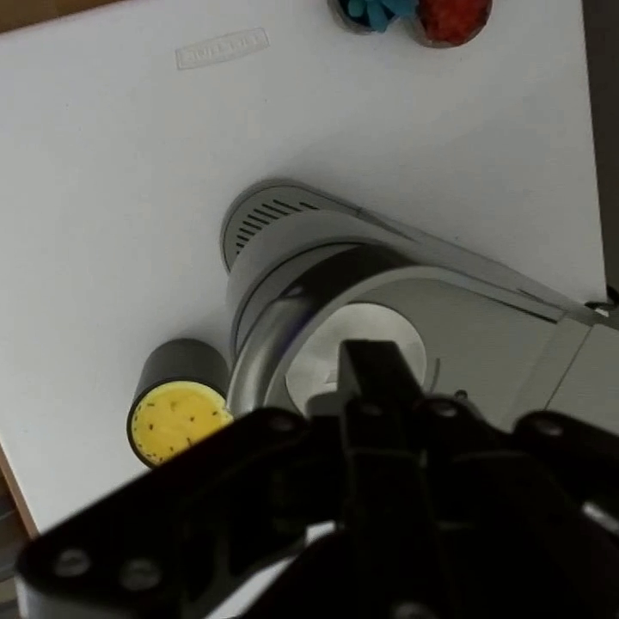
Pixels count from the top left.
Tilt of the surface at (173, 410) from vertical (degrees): 85 deg
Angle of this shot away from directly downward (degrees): 19 deg
